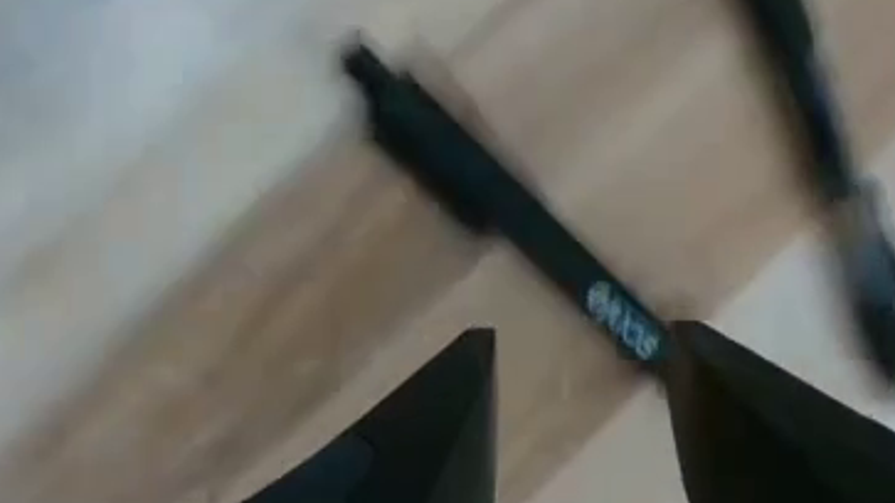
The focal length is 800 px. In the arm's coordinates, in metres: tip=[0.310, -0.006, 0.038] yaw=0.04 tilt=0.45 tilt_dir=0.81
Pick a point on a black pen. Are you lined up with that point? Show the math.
Black pen: pixel (514, 213)
Where the gripper would land: (476, 308)
Gap right in the image ≈ 0.006 m
Gap up in the image ≈ 0.019 m
Image right, in the arm's axes = (cos(yaw), sin(yaw)) = (cos(0.04), sin(0.04)) = (0.999, 0.040)
Image up, in the arm's axes = (-sin(yaw), cos(yaw)) = (-0.040, 0.999)
Move = gap right × image right + gap up × image up = 0.006 × (0.999, 0.040) + 0.019 × (-0.040, 0.999) = (0.005, 0.019) m
New position = tip + move = (0.310, -0.006) + (0.005, 0.019) = (0.315, 0.013) m
Distance to move = √(0.005² + 0.019²) = 0.01965 m
Lined up (within 0.02 m)? 0.01965 < 0.02, so yes
